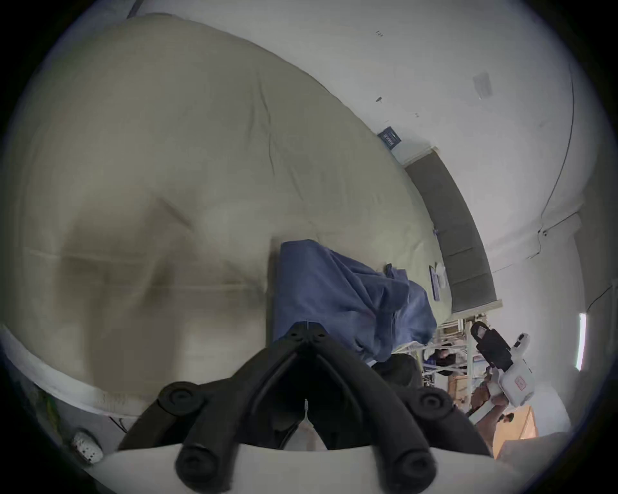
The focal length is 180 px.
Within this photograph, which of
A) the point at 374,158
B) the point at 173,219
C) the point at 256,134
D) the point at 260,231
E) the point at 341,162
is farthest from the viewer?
the point at 374,158

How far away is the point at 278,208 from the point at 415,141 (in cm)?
144.1

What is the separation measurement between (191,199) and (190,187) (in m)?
0.013

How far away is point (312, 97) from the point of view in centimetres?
47.8

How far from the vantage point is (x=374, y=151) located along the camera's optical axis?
0.708 m

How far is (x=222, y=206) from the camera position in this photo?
0.161 metres

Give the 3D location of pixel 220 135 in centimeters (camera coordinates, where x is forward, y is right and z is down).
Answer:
(18.3, -11.0, -14.1)

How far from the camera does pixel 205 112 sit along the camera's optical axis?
0.174 m

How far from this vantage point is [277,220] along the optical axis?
203 millimetres

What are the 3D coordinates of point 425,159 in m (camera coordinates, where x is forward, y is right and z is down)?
(1.113, 0.890, -0.683)

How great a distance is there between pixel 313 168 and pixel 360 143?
1.435 ft

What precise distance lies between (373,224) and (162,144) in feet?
1.284

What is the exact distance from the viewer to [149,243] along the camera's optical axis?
0.105 m

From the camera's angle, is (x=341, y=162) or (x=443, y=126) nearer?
(x=341, y=162)

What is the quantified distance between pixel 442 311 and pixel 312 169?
2.861ft

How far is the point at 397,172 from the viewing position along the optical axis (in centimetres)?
90.2

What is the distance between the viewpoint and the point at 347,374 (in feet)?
0.201

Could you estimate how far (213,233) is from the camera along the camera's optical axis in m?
0.147

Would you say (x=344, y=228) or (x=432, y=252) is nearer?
(x=344, y=228)

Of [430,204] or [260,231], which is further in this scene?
[430,204]

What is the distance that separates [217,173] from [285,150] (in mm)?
132

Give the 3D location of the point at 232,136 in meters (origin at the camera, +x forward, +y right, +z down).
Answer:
(0.194, -0.099, -0.143)

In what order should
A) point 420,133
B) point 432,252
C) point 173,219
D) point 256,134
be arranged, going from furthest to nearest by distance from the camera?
1. point 420,133
2. point 432,252
3. point 256,134
4. point 173,219
